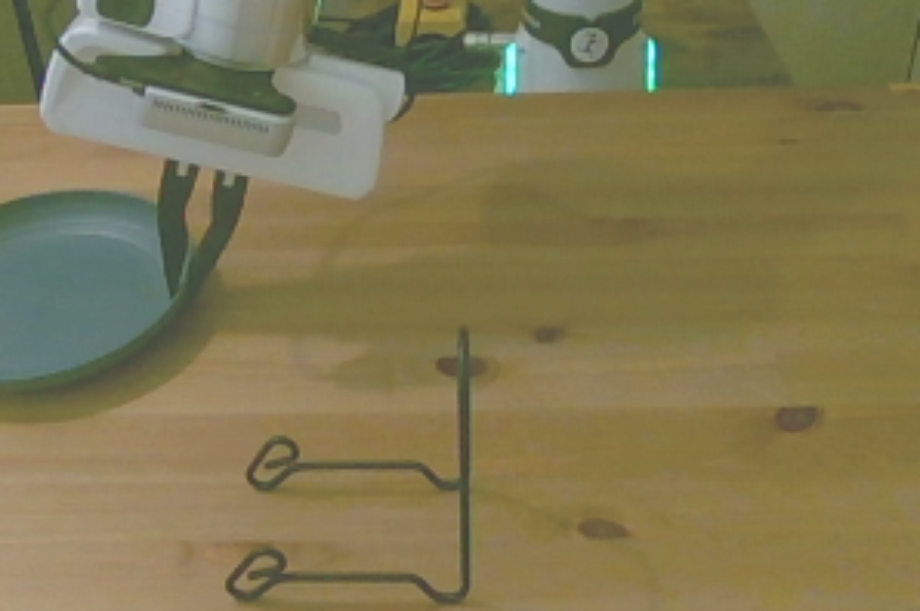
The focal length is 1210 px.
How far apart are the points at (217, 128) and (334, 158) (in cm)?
7.0
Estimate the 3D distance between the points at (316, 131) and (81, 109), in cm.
13.4
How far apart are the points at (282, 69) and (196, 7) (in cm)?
6.5
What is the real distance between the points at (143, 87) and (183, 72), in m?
0.025
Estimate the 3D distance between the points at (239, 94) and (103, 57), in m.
0.078
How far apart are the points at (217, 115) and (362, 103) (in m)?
0.084
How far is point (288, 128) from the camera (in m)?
0.697
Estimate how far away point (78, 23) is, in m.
0.661
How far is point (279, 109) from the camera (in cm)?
69.5
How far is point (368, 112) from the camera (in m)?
0.693
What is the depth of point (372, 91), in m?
0.688
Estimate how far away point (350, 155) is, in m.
0.705
